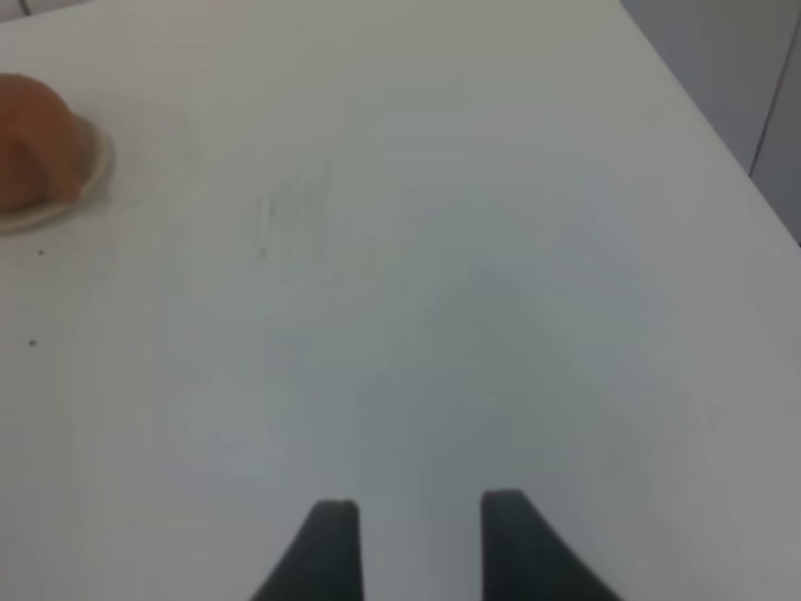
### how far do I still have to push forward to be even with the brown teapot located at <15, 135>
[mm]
It's 380 mm.

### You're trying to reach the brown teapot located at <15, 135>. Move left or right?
Easy: left.

